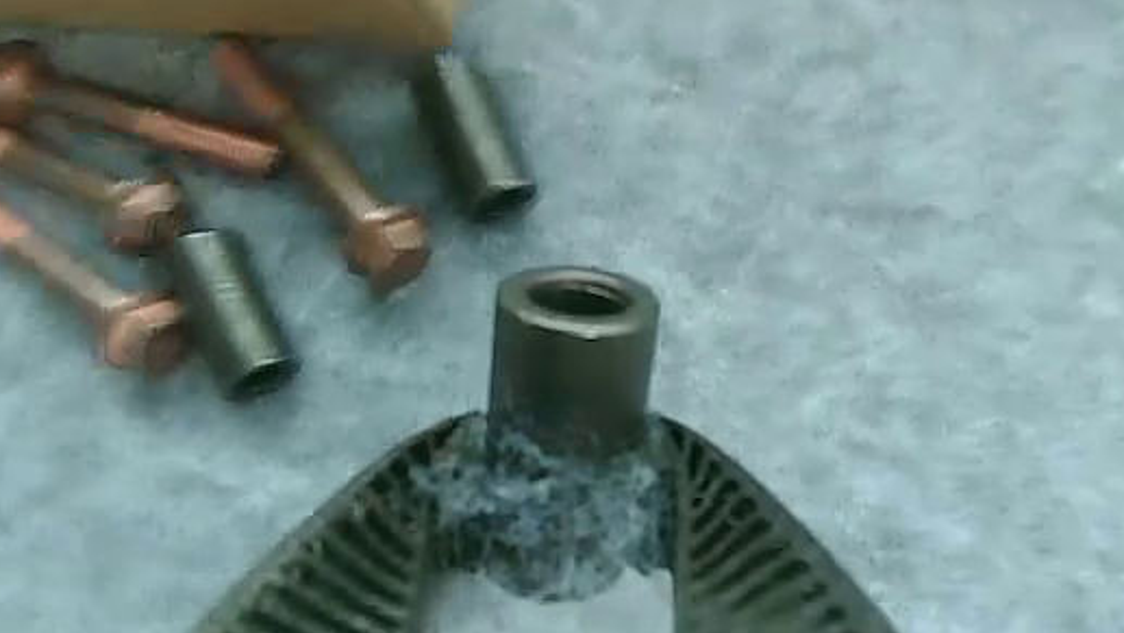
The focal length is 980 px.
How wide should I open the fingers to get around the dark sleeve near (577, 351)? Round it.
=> approx. 2 cm
